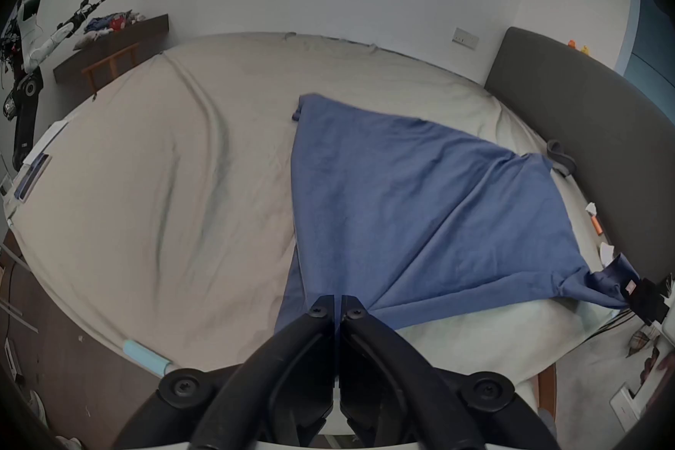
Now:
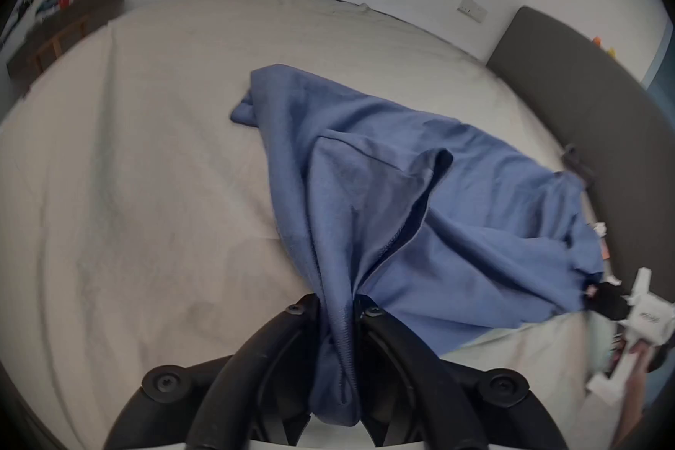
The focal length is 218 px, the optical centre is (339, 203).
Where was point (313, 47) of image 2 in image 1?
[335, 83]
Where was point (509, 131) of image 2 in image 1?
[480, 130]
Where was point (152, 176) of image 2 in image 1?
[257, 137]
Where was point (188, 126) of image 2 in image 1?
[272, 120]
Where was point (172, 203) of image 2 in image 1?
[271, 146]
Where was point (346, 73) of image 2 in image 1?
[355, 99]
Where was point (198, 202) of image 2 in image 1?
[284, 147]
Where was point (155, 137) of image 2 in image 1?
[254, 123]
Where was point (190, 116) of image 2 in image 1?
[272, 116]
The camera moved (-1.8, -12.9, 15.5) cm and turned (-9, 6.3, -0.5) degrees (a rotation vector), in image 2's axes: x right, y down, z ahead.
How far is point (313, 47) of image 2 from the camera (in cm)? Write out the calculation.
Match in image 1: (335, 83)
Lens distortion: too large to triangulate
Depth: about 29.8 cm
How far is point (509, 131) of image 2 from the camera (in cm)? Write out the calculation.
Match in image 1: (480, 130)
Lens distortion: too large to triangulate
Depth: about 35.8 cm
